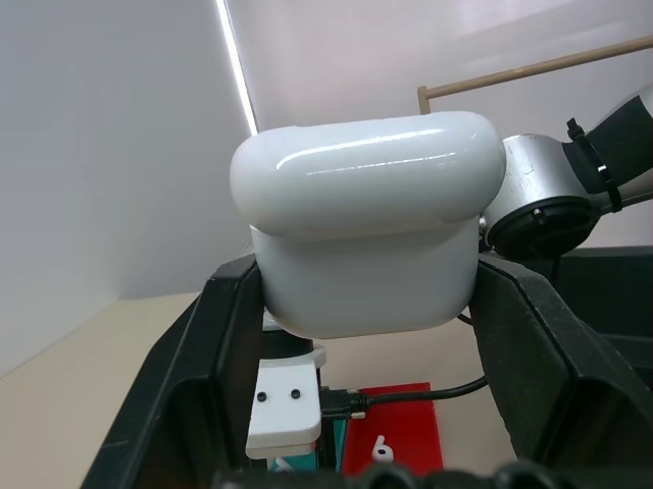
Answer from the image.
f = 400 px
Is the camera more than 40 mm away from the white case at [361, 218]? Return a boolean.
true
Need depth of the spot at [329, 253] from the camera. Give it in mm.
around 84 mm
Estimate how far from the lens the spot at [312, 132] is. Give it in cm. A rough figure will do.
around 7 cm
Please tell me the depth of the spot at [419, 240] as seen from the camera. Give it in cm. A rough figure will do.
around 8 cm
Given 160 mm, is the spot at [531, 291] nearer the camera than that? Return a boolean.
true
